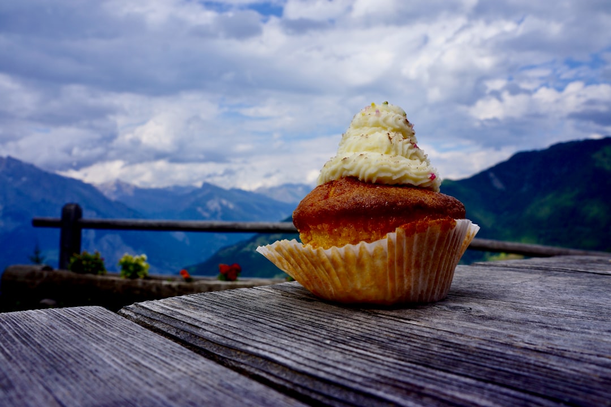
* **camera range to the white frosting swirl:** 20.6 cm.
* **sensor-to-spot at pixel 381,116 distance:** 21.5 cm.
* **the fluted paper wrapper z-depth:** 18.4 cm.
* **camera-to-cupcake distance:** 19.1 cm.
